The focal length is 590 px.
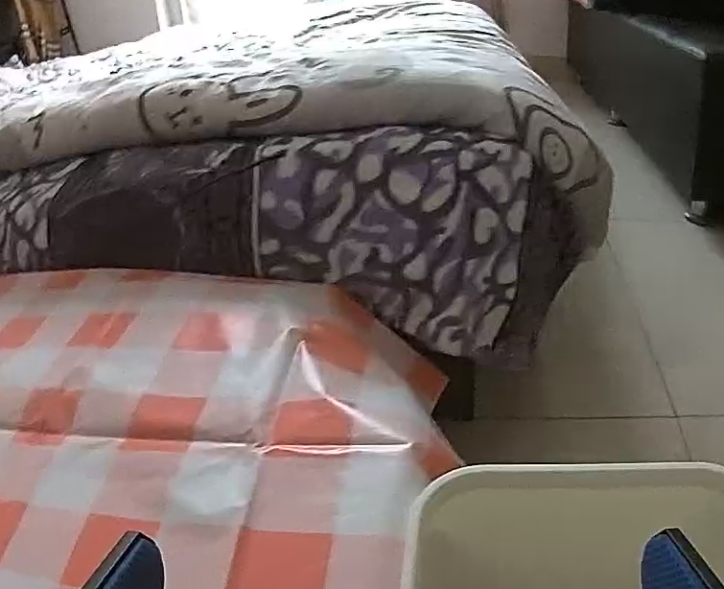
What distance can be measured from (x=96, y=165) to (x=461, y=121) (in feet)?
1.473

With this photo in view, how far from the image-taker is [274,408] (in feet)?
1.387

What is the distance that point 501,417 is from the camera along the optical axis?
2.474 feet

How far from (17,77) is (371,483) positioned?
216.2 cm

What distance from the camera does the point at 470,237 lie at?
558 millimetres

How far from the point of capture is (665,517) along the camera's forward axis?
336mm

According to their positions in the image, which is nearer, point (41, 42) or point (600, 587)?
point (600, 587)

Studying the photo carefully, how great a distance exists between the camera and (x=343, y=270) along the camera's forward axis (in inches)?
23.72

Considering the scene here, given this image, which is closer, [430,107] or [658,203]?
[430,107]

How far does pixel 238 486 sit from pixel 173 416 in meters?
0.092

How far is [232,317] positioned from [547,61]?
7.592 feet

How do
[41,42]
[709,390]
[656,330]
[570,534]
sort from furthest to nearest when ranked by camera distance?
[41,42]
[656,330]
[709,390]
[570,534]

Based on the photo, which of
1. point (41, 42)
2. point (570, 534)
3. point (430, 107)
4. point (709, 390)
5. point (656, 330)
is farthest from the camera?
point (41, 42)

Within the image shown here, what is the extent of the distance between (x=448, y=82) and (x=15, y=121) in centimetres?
62.6

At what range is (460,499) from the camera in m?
0.350

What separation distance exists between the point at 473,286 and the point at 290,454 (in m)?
0.259

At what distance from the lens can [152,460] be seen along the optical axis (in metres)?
0.387

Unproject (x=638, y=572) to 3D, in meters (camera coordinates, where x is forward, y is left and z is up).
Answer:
(0.366, -0.203, -0.200)

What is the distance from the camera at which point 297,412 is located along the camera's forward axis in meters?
0.416

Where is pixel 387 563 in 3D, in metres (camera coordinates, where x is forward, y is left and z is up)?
(0.305, -0.013, -0.149)

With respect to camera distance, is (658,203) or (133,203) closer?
(133,203)

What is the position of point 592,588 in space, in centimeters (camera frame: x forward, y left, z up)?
(38.7, -17.5, -22.1)

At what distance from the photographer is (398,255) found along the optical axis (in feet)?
1.888
